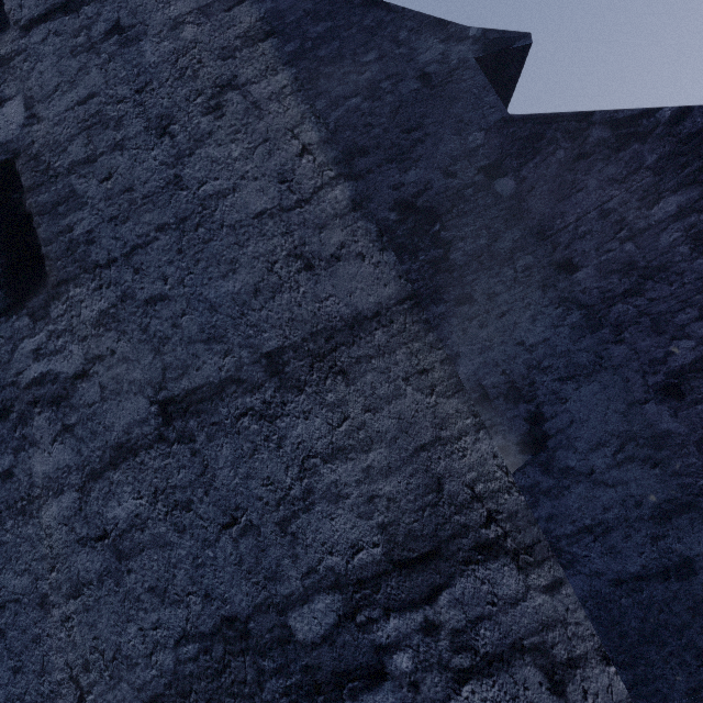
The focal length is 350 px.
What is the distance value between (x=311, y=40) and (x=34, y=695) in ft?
21.3

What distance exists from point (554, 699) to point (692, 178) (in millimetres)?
3942

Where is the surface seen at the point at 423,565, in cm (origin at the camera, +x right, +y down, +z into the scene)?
(27, 81, 133)

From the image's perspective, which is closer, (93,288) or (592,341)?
(93,288)

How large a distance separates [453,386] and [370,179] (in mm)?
3614

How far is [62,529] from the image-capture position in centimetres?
153

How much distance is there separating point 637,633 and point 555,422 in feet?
6.49

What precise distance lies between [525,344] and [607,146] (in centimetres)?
201

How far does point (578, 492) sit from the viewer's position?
3.46 meters

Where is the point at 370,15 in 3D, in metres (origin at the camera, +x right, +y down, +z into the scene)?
(0.25, -4.40, 4.61)

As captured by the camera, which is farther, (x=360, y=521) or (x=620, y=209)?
(x=620, y=209)

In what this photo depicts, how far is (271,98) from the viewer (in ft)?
5.68

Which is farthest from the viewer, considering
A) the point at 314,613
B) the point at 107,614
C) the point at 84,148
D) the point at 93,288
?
the point at 84,148

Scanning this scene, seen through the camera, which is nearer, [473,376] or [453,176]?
[473,376]

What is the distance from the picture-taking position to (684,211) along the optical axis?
10.2ft

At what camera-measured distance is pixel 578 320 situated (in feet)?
12.1

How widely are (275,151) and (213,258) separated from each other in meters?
0.60

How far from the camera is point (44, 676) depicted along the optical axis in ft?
4.74

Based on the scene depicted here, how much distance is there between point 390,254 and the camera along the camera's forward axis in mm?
1531

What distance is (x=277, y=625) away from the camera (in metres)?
1.36

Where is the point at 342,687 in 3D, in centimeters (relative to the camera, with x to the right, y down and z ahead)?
(-3, 124, 130)

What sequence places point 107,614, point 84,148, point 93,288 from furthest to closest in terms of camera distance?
point 84,148
point 93,288
point 107,614

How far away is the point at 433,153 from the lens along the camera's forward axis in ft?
13.8
